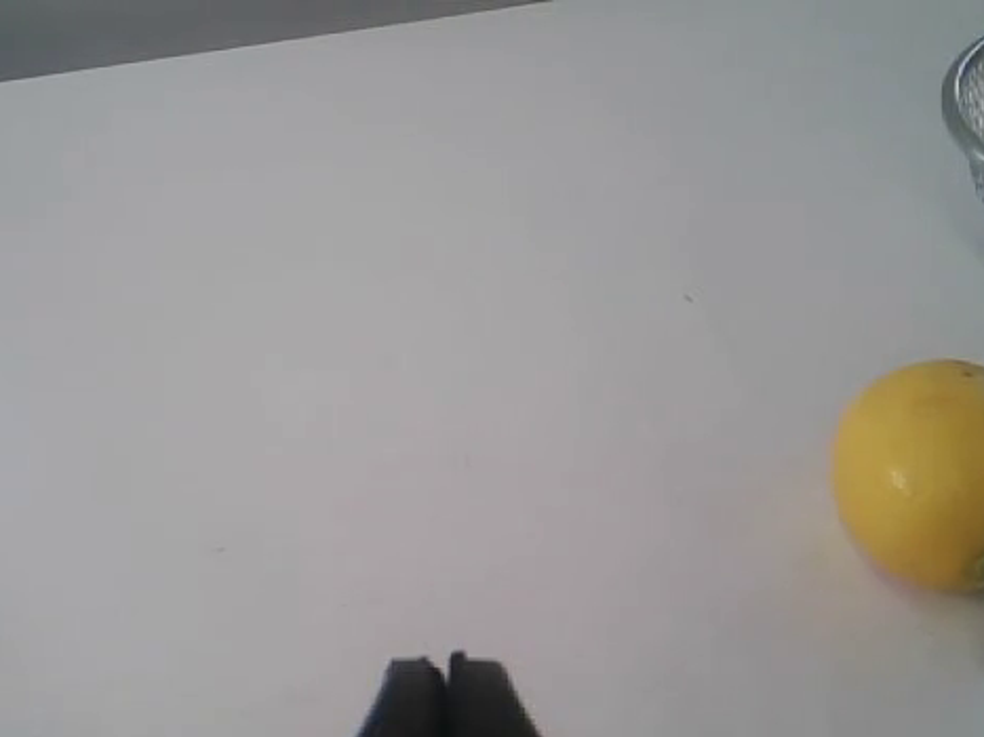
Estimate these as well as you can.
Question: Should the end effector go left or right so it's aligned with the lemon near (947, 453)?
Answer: Looks like right.

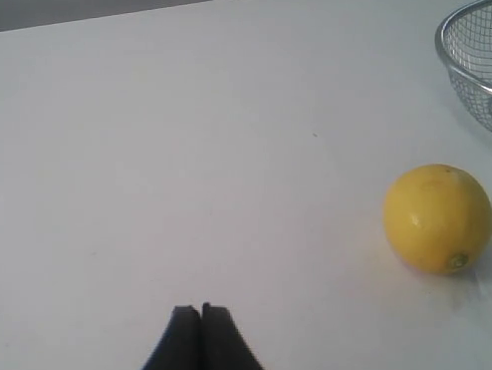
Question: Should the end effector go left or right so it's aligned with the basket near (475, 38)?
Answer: Looks like right.

